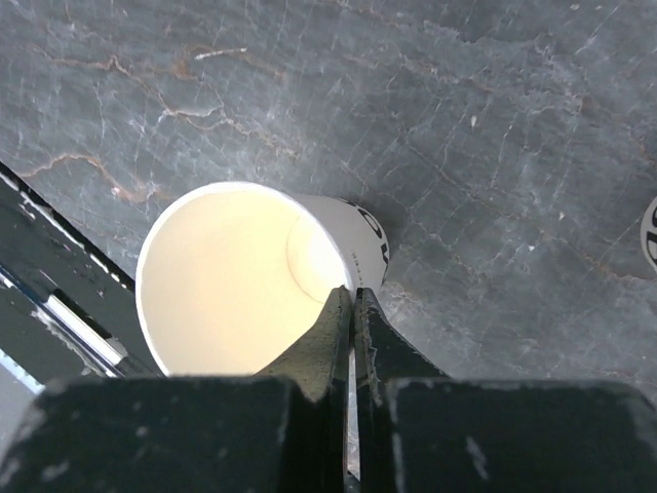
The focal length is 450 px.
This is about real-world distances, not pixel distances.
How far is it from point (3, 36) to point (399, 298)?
0.31 meters

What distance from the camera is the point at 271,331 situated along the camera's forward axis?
20.6 centimetres

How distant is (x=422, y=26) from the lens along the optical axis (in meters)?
0.24

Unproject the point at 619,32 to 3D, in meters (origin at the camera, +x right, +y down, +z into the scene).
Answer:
(0.150, -0.111, 0.218)

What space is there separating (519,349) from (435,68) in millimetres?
172

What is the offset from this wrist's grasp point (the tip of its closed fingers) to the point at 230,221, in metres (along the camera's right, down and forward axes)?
(-0.049, -0.028, 0.038)

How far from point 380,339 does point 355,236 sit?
0.09 m

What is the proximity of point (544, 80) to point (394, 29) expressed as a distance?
87 mm

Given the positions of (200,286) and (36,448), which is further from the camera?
(200,286)

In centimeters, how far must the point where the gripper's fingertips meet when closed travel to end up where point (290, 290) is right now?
8.7

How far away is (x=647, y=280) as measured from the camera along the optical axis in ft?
0.78

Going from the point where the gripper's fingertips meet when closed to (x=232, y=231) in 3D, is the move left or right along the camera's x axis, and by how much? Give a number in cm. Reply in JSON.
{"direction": "left", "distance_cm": 4.9}

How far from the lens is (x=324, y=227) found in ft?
0.47

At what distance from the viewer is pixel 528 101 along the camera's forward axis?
0.23m

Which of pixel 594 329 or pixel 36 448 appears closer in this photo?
pixel 36 448

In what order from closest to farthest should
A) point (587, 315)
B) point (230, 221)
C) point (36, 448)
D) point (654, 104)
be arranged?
point (36, 448)
point (230, 221)
point (654, 104)
point (587, 315)

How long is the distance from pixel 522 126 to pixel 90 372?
0.34 meters

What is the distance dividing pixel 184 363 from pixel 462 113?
0.625 feet

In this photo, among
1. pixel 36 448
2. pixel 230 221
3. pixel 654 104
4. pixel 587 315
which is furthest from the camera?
pixel 587 315

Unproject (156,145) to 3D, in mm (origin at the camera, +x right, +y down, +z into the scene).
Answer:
(-110, -65, 294)

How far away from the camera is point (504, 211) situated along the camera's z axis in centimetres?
24.8

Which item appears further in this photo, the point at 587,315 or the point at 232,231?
the point at 587,315

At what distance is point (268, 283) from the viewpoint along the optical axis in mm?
220

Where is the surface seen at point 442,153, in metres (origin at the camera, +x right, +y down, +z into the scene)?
(0.066, -0.053, 0.251)

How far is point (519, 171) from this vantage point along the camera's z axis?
242 millimetres

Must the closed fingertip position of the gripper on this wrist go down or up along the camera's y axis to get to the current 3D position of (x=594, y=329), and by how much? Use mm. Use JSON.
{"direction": "down", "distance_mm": 31}

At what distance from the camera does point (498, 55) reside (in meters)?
0.23
